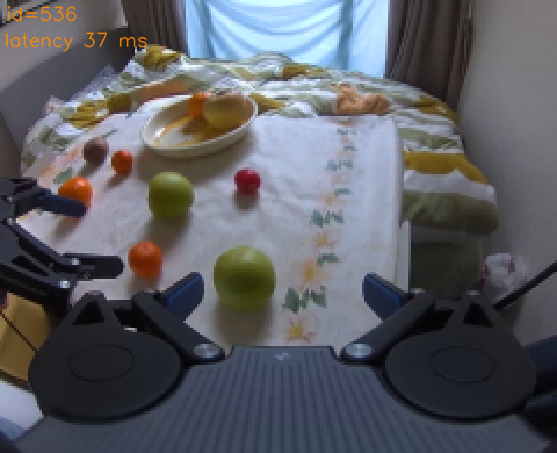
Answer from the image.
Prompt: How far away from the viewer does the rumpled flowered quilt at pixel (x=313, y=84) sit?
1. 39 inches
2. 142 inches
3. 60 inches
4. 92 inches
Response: 1

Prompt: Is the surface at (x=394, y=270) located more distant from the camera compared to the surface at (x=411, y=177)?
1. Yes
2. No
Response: 2

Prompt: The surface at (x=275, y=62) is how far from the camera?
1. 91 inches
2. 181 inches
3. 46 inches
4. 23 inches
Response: 3

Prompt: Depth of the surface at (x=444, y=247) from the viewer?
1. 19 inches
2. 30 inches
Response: 1

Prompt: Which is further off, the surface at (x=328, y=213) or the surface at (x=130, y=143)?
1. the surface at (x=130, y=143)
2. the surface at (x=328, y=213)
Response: 1

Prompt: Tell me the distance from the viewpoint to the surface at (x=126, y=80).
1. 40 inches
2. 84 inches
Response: 1

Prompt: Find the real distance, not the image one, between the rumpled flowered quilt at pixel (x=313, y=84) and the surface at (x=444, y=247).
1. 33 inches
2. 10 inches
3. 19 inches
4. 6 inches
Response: 1

